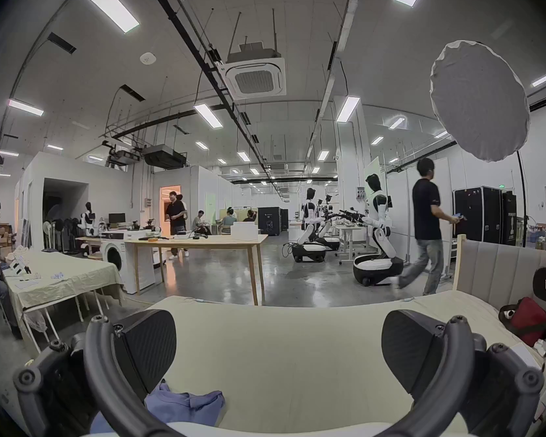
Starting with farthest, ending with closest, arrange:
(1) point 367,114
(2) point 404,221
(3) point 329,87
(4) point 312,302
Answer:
1. (1) point 367,114
2. (3) point 329,87
3. (2) point 404,221
4. (4) point 312,302

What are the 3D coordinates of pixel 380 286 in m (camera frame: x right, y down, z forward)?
(1.457, 0.919, 2.137)

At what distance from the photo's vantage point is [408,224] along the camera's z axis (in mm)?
2804

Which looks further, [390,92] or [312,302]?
[390,92]

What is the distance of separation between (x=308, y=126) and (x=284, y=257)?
569.8 cm

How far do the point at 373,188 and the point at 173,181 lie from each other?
7.05 metres

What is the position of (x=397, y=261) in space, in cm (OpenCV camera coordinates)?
(171.6, 58.4, 214.3)

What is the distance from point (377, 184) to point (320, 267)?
183.4cm

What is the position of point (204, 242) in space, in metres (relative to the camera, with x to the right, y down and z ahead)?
(-0.709, 0.246, 1.843)

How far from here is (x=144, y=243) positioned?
6.052ft

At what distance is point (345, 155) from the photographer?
5629 millimetres

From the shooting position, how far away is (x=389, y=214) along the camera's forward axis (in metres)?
3.56

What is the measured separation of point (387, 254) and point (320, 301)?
1.20 meters

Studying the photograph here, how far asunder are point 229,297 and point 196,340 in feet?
5.29

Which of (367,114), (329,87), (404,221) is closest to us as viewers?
(404,221)

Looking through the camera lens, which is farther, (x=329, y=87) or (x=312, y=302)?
(x=329, y=87)

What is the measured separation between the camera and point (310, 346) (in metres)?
0.62

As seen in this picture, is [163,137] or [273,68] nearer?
[273,68]

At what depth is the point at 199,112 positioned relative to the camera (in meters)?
3.62

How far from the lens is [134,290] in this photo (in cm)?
194.2

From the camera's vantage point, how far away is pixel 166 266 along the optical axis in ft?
11.43

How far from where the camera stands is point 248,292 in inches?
93.62

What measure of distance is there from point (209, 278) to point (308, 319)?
8.239ft
